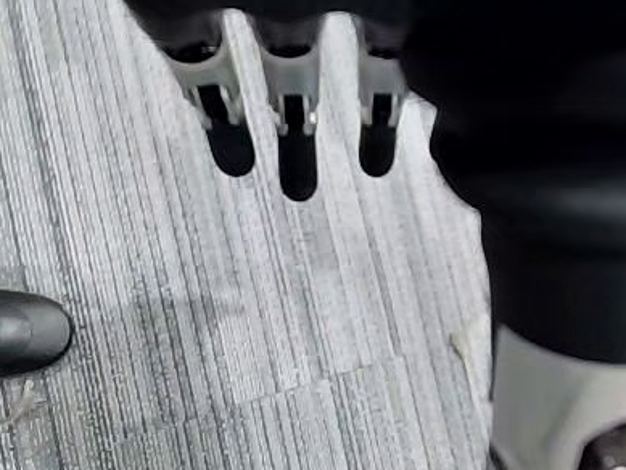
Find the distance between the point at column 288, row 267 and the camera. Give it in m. ~0.482 m
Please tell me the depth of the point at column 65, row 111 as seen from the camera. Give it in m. ~0.437 m
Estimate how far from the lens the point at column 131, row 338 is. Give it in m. ~0.414 m
